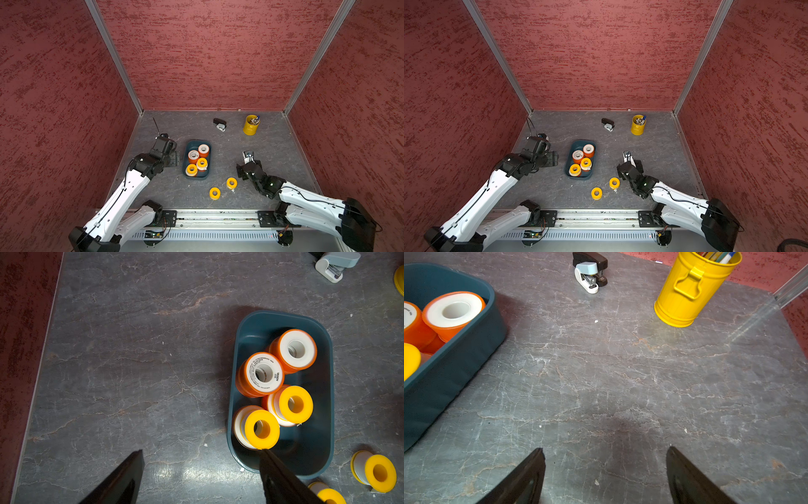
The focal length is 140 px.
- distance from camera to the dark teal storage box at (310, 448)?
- 0.24 m.
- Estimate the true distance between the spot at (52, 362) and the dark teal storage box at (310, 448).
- 0.51 m.
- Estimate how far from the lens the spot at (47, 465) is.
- 0.26 m.
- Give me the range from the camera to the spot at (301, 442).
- 0.26 m.
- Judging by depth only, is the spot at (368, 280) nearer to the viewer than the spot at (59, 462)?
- No.
